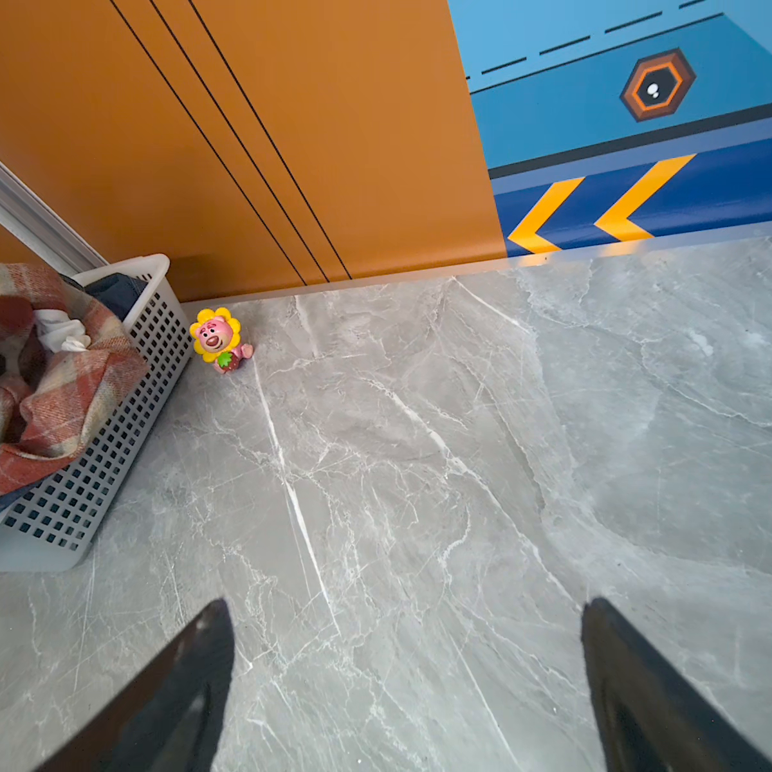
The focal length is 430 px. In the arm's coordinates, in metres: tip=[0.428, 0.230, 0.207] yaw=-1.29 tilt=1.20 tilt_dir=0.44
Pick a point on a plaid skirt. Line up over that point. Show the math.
Plaid skirt: pixel (71, 401)
Where the gripper would land: (538, 703)
Offset right in the picture ≈ -0.305 m
Offset up in the picture ≈ 0.183 m
Picture right, in the arm's axes = (cos(yaw), sin(yaw)) = (cos(-1.29), sin(-1.29)) = (0.277, -0.961)
Picture up, in the arm's axes = (-sin(yaw), cos(yaw)) = (0.961, 0.277)
Move = offset right × picture right + offset up × picture up = -0.305 × (0.277, -0.961) + 0.183 × (0.961, 0.277) = (0.091, 0.344) m
Target = tip + move = (0.428, 0.230) + (0.091, 0.344) = (0.519, 0.574) m
Length of the move = √(0.091² + 0.344²) = 0.356 m
Lined up before the move (within 0.02 m)? 0.356 ≥ 0.02, so no
